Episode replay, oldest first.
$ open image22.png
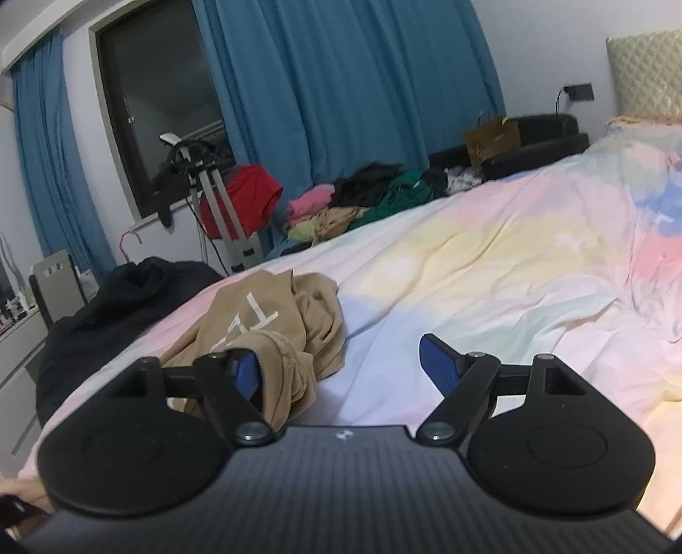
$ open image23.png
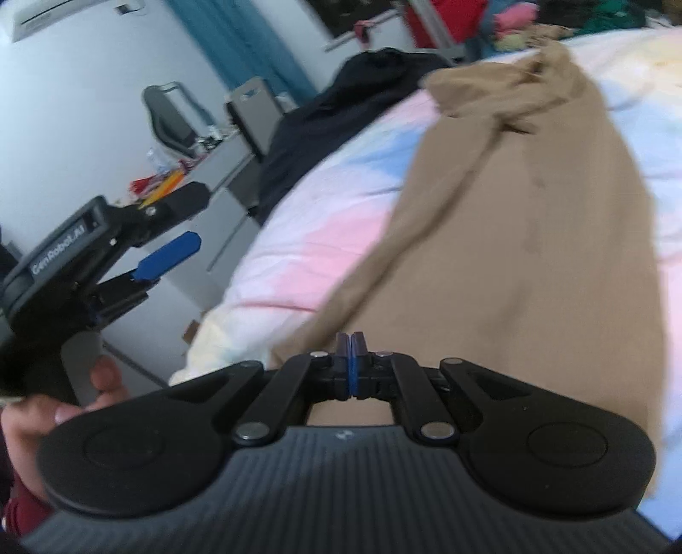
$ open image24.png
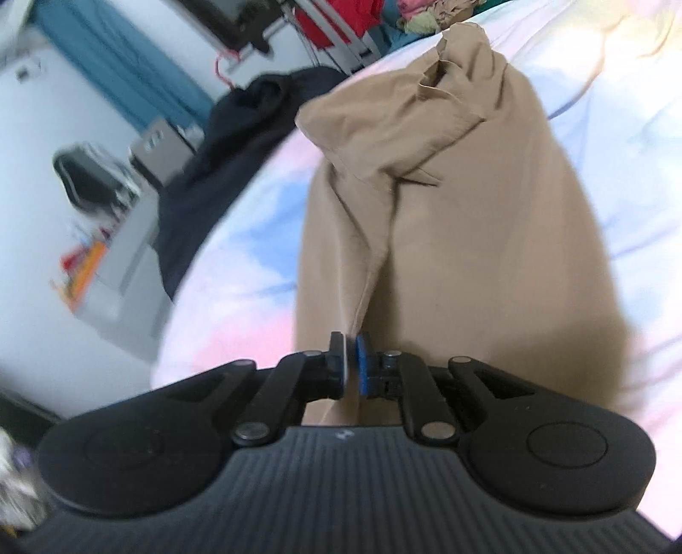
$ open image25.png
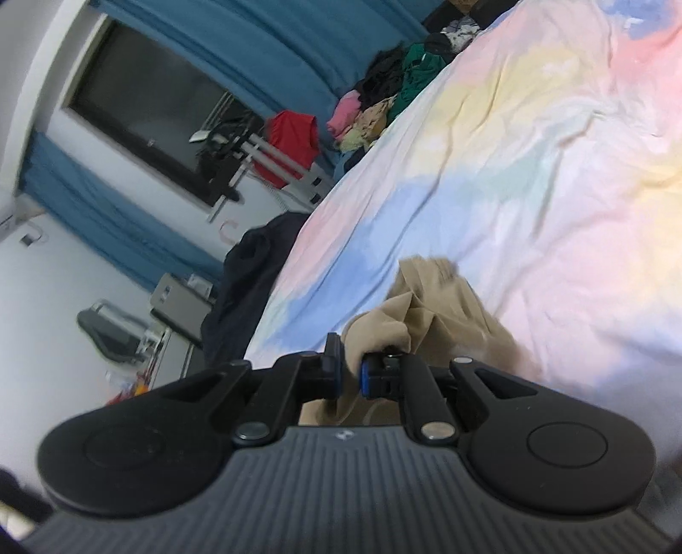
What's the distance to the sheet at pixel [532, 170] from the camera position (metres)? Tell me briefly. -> About 0.35 m from the camera.
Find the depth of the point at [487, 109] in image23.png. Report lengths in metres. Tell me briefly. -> Estimated at 0.35 m.
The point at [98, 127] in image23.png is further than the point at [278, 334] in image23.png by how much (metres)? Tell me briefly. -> Around 0.83 m deeper.
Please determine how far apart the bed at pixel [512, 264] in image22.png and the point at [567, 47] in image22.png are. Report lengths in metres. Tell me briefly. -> Roughly 1.49 m.
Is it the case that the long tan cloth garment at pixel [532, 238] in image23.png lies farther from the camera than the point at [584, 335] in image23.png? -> Yes.
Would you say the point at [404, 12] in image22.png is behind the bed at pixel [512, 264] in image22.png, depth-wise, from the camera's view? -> Yes.
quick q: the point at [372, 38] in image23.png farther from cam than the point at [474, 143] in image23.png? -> Yes.
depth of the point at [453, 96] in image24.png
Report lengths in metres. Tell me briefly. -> Looks like 0.24 m.
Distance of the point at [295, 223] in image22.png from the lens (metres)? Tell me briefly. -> Roughly 1.48 m.
